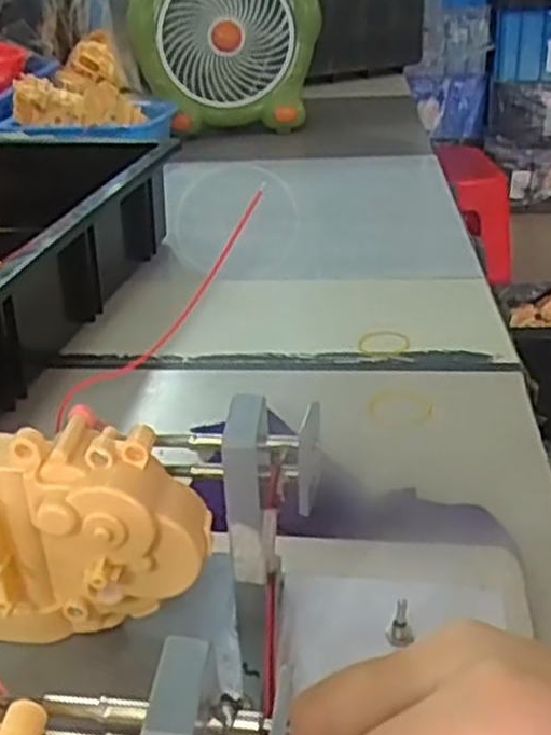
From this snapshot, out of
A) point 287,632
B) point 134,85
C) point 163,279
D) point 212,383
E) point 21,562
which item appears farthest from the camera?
point 134,85

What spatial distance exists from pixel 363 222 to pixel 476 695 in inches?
27.00

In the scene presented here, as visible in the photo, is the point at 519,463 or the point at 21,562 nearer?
the point at 21,562

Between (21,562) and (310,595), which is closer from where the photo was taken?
(21,562)

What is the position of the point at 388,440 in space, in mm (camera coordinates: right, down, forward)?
(63, 41, 491)

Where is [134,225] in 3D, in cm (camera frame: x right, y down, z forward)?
(-11.9, -12.0, 71.9)

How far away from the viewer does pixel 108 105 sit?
3.485 feet

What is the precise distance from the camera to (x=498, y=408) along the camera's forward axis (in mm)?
530

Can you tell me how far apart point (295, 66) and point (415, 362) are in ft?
2.443

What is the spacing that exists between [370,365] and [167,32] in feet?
2.504

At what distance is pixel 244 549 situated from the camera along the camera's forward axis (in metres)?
0.265

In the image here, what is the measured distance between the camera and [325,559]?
32.0 centimetres

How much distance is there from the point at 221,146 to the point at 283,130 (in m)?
0.096

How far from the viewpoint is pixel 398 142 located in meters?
1.093

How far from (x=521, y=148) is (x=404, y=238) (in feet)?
7.075

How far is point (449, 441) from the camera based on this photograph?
494mm

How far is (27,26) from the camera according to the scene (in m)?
1.422

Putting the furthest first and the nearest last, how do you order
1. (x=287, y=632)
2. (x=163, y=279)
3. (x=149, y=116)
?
(x=149, y=116)
(x=163, y=279)
(x=287, y=632)

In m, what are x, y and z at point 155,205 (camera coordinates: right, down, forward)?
(-0.106, -0.143, 0.752)

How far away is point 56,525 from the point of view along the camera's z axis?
0.242 meters

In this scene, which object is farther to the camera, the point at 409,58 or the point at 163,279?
the point at 409,58

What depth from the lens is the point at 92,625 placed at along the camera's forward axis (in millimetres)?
280

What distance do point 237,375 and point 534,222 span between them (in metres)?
2.316
